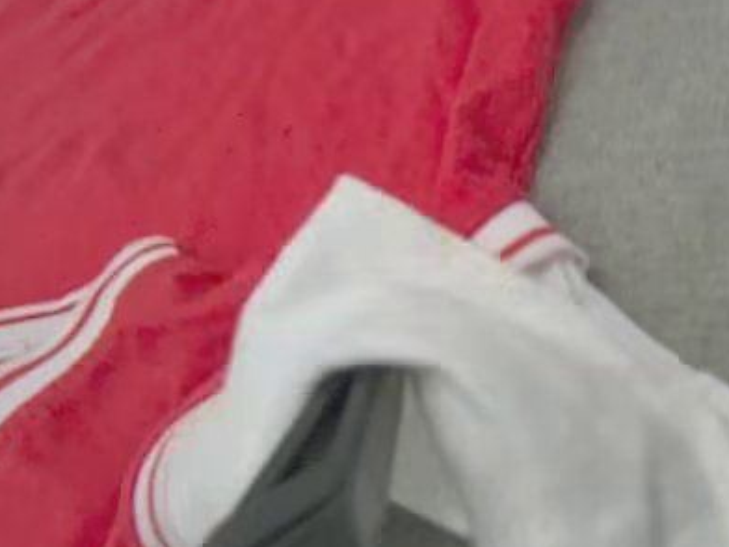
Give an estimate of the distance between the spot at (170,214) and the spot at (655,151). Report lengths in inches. Roughly 4.8 inches in a straight line.
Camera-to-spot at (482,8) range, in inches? It's about 9.2 inches away.
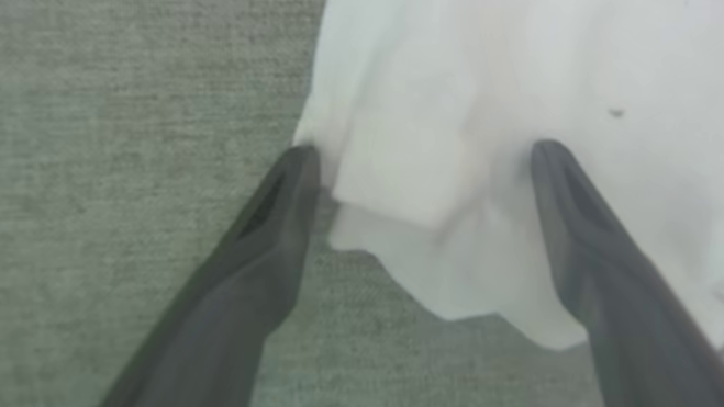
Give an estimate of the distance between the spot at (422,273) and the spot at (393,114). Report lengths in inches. Roughly 1.3 inches in a straight line.
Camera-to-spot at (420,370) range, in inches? It's about 4.5 inches away.
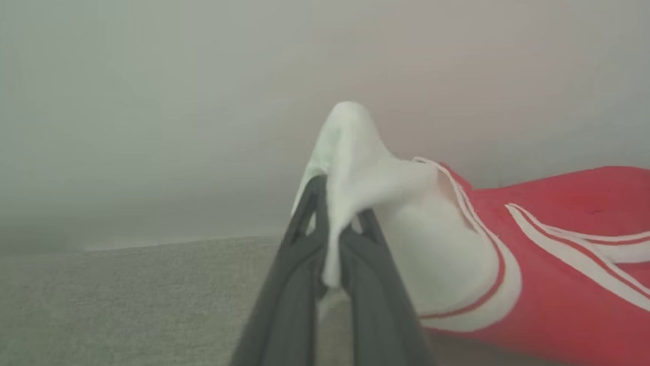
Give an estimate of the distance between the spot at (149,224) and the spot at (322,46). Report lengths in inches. Roughly 11.6 inches in a straight line.
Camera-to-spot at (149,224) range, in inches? It's about 17.6 inches away.
